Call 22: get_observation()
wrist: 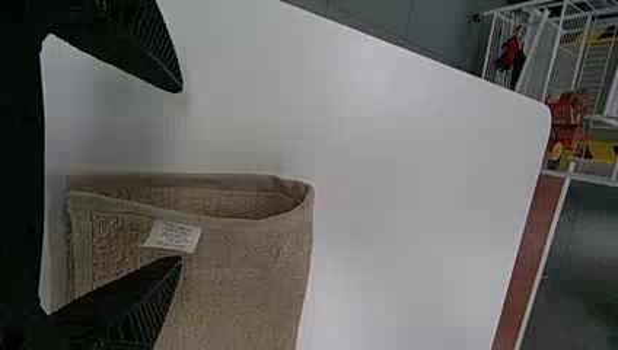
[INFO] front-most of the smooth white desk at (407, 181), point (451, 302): The smooth white desk at (407, 181).
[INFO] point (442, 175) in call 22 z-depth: 34.7cm.
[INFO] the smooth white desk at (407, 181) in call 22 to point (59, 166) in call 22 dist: 28.0cm.
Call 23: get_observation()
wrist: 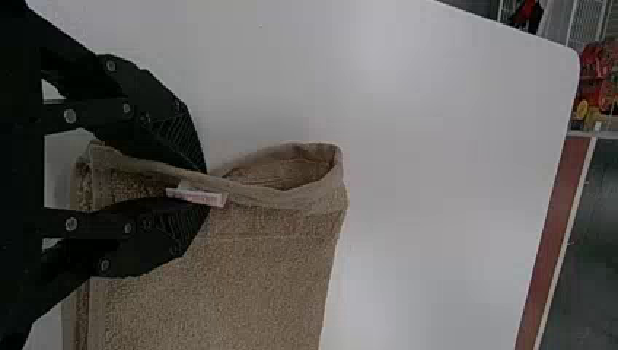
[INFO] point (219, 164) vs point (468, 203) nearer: Point (219, 164).
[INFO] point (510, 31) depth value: 28.8cm.
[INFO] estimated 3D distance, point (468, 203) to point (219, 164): 24.8cm.
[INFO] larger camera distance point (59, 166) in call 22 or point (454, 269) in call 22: Point (454, 269) in call 22.
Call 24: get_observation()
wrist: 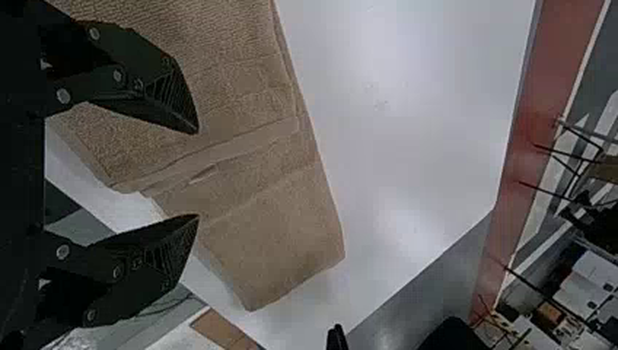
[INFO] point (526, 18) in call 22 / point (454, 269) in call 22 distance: 172.2cm.
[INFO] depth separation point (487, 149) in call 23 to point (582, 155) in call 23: 188.3cm.
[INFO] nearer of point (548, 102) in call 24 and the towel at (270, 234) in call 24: The towel at (270, 234) in call 24.
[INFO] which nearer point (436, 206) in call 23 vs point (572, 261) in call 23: Point (436, 206) in call 23.
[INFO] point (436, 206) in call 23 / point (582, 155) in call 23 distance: 262.2cm.
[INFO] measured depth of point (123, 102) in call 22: 18.3cm.
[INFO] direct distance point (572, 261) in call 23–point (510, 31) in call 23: 306.9cm.
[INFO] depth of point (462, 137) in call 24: 52.4cm.
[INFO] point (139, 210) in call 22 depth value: 19.1cm.
